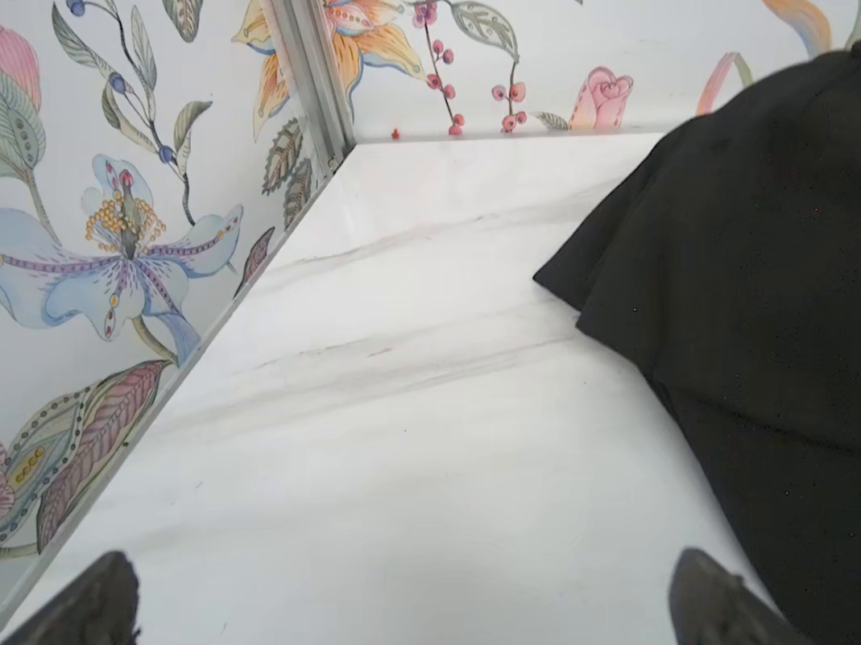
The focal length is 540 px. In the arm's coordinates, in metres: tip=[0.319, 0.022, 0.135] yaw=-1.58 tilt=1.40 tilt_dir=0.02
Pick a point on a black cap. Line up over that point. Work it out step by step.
Black cap: pixel (854, 308)
Where the gripper would land: below the picture
Error right in the picture ≈ 0.148 m
Error up in the picture ≈ 0.096 m
Picture right, in the arm's axes = (cos(yaw), sin(yaw)) = (cos(-1.58), sin(-1.58)) = (-0.009, -1.000)
Picture up, in the arm's axes = (-sin(yaw), cos(yaw)) = (1.000, -0.009)
Move = error right * picture right + error up * picture up = 0.148 * (-0.009, -1.000) + 0.096 * (1.000, -0.009) = (0.095, -0.149) m
New position = tip + move = (0.319, 0.022) + (0.095, -0.149) = (0.414, -0.127) m
Distance to move = sqrt(0.095^2 + (-0.149)^2) = 0.177 m
Already lined up (within 0.02 m)? 0.177 >= 0.02, so no
